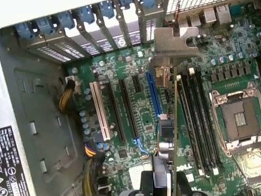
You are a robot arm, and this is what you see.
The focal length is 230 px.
(1) Can you see whether the gpu located at <165, 140> or the spot at pixel <240, 13> is farther from the camera? Reply in plain English.
Solution: It's the spot at pixel <240, 13>.
(2) How far is it from the open processor socket located at <240, 118> over to the spot at pixel <136, 115> in cm? Reply in plain English.
Solution: The distance is about 15.4 centimetres.
(3) From where this photo was taken, how far away is the spot at pixel <161, 175> in cm? Reply in plain English.
Solution: That's 13.4 centimetres.
(4) I need to know if the open processor socket located at <240, 118> is closer than 18 centimetres to the camera. Return a boolean.
Solution: False
(5) I'd like to know the distance between the gpu located at <165, 140> and the spot at pixel <240, 13>. I need it in cm. Reply in plain English.
Solution: 27.4 centimetres
(6) How far does the spot at pixel <121, 189> lie from the point of view of this shot in cm? Reply in plain English.
Solution: Roughly 33.8 centimetres from the viewpoint.
(7) How far into the scene is the spot at pixel <117, 98>, counting from the camera in cm? Reply in plain English.
Solution: 34.0 centimetres.
